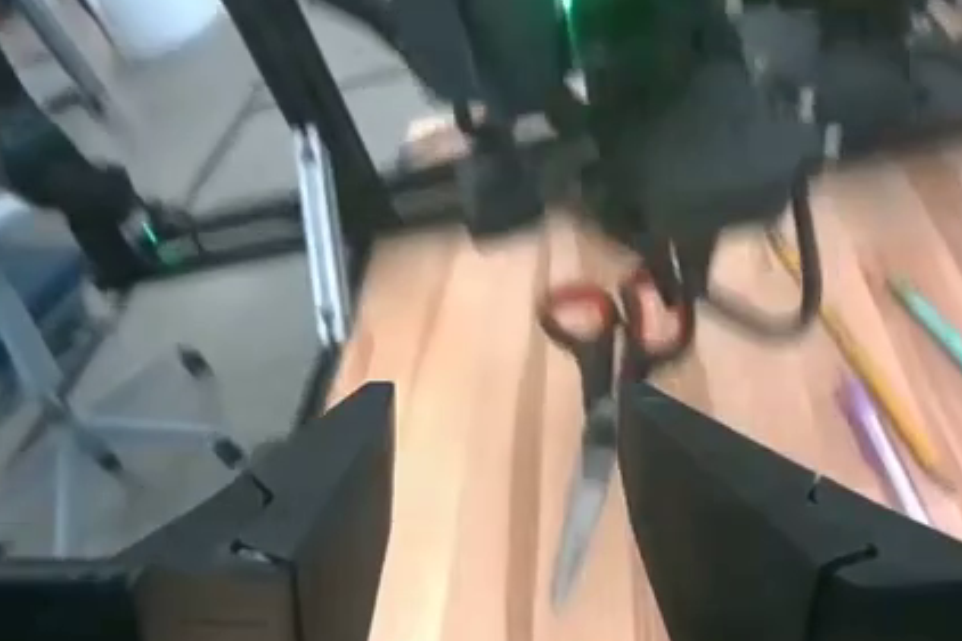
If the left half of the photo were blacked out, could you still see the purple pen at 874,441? Yes
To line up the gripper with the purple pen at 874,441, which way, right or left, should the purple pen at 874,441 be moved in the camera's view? Left
